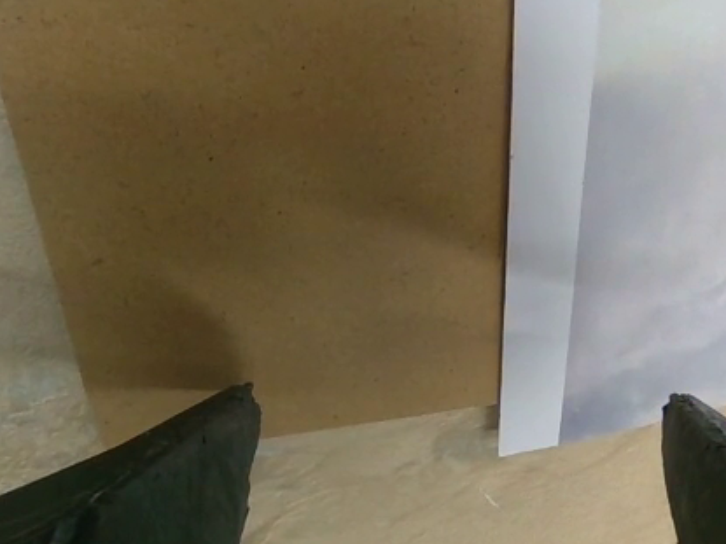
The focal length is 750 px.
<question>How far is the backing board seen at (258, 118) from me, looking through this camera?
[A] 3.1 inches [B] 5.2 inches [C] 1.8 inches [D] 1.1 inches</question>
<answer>[B] 5.2 inches</answer>
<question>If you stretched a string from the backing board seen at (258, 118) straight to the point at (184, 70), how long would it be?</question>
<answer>0.5 inches</answer>
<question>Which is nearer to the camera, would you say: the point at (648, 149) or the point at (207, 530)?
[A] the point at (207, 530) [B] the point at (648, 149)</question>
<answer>[A] the point at (207, 530)</answer>
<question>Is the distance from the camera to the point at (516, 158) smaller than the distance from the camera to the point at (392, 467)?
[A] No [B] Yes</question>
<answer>[B] Yes</answer>
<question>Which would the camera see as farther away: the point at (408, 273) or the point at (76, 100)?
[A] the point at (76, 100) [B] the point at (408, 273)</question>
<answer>[B] the point at (408, 273)</answer>
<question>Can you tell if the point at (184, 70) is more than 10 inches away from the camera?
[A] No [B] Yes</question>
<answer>[A] No</answer>
